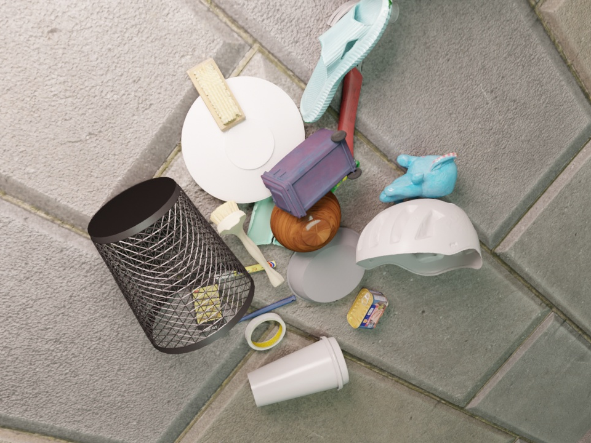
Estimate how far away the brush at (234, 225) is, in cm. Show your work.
Edges: (225, 202), (275, 287)
Physical size parallel to the image plane ≈ 19.1 cm
Size in pixels = sqrt((275 - 225)^2 + (287 - 202)^2) = 99 px
Focal length ≈ 560 px
Depth = focal length * physical size / size in pixels = 560 * 19.1 / 99 = 108.0 cm
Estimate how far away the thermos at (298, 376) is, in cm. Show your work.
Edges: (250, 388), (344, 358)
Physical size parallel to the image plane ≈ 23.3 cm
Size in pixels = sqrt((344 - 250)^2 + (388 - 358)^2) = 99 px
Depth = focal length * physical size / size in pixels = 560 * 23.3 / 99 = 131.8 cm
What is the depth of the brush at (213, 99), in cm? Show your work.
Edges: (199, 63), (233, 126)
Physical size parallel to the image plane ≈ 12.0 cm
Size in pixels = sqrt((233 - 199)^2 + (126 - 63)^2) = 72 px
Depth = focal length * physical size / size in pixels = 560 * 12.0 / 72 = 93.3 cm
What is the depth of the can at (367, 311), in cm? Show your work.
Edges: (376, 291), (356, 328)
Physical size parallel to the image plane ≈ 10.5 cm
Size in pixels = sqrt((376 - 356)^2 + (328 - 291)^2) = 42 px
Depth = focal length * physical size / size in pixels = 560 * 10.5 / 42 = 140.0 cm
